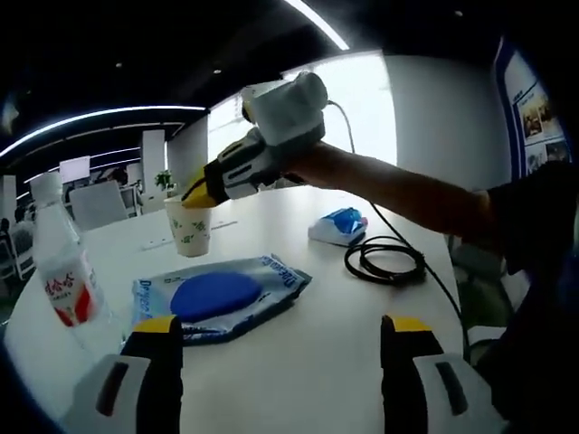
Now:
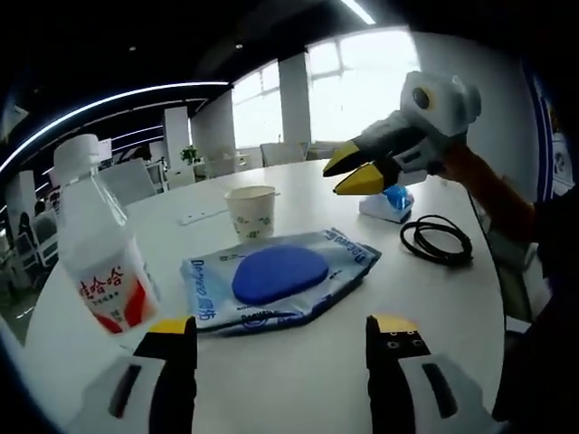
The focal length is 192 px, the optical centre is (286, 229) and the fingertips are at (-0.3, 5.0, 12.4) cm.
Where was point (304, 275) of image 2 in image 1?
[235, 297]
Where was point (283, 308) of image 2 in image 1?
[210, 326]
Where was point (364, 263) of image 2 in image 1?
[292, 287]
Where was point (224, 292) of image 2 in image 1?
[164, 309]
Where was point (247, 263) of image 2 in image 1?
[186, 285]
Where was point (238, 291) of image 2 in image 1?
[174, 309]
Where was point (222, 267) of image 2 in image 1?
[165, 288]
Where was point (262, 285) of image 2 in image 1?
[196, 304]
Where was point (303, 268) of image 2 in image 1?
[235, 290]
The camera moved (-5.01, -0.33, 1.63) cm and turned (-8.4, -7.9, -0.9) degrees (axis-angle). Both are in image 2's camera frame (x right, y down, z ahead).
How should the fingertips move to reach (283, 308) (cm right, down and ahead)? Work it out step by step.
Match in image 1: (210, 326)
Lens distortion: too large to triangulate
Depth ≈ 17.0 cm
Right of the camera ≈ -0.2 cm
Down from the camera ≈ 7.4 cm
Offset = (right, down, depth) - fingertips = (-0.2, 7.4, 17.0) - (-0.3, 5.0, 12.4) = (0.1, 2.4, 4.6) cm
Would closing now pinch that exact spot? no
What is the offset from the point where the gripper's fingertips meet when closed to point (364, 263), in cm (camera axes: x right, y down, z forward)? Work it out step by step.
Match in image 1: (292, 287)
Lens distortion: too large to triangulate
Depth ≈ 20.3 cm
Right of the camera ≈ 8.9 cm
Down from the camera ≈ 3.8 cm
Offset = (right, down, depth) - fingertips = (8.9, 3.8, 20.3) - (-0.3, 5.0, 12.4) = (9.2, -1.2, 7.9) cm
Would closing now pinch that exact spot? no
